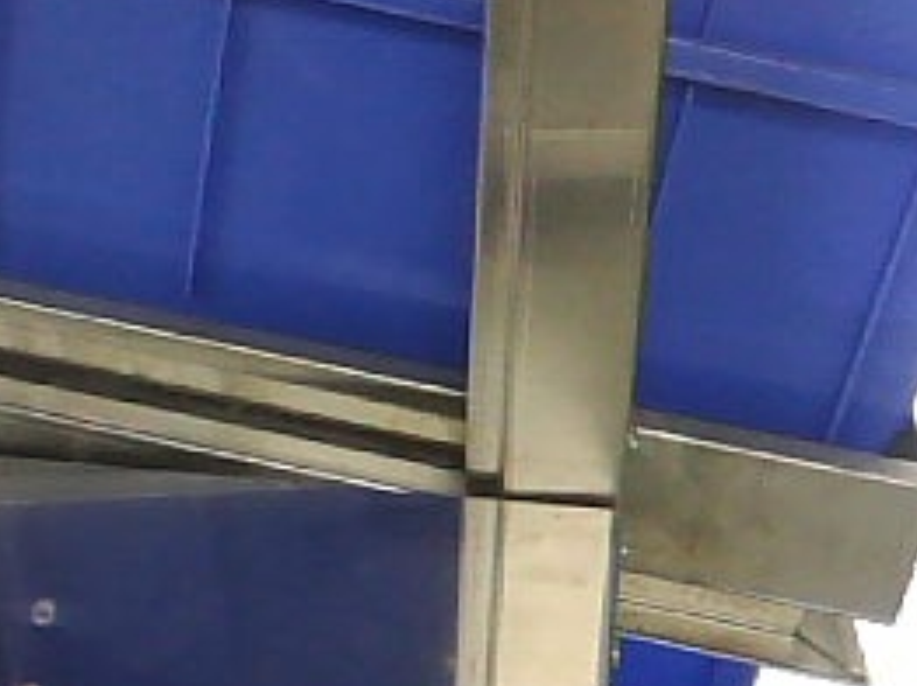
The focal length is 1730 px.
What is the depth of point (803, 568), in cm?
76.1
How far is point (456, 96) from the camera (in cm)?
72.7
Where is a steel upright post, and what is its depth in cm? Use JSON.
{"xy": [568, 117], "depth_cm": 62.9}
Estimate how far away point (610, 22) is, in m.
0.611
